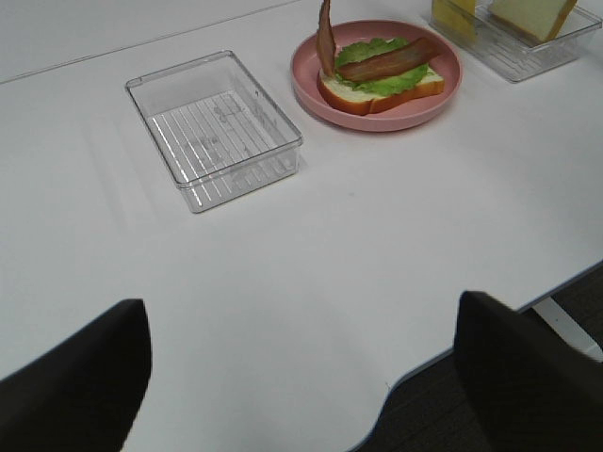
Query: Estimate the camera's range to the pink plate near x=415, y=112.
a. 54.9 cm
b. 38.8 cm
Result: a
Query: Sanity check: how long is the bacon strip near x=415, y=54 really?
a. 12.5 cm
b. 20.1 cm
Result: a
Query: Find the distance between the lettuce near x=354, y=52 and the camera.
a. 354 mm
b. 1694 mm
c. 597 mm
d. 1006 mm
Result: c
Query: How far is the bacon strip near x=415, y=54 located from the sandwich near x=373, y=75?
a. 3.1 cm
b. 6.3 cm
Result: b
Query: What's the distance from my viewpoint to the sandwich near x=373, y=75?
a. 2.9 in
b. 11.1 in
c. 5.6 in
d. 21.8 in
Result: d
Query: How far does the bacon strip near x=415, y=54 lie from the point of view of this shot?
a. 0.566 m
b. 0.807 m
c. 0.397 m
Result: a
